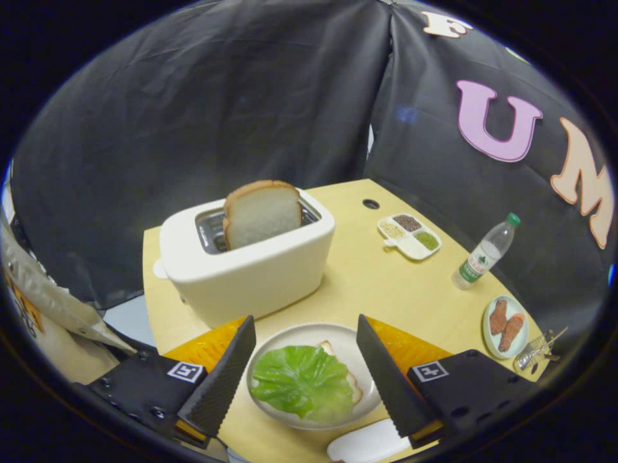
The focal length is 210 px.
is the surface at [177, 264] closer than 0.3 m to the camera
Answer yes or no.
yes
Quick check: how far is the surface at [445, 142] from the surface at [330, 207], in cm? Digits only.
48.2
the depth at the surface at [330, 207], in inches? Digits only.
22.7
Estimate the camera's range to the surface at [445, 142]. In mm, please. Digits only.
540
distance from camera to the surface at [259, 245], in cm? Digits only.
21.1
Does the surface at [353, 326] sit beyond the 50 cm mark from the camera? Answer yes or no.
no
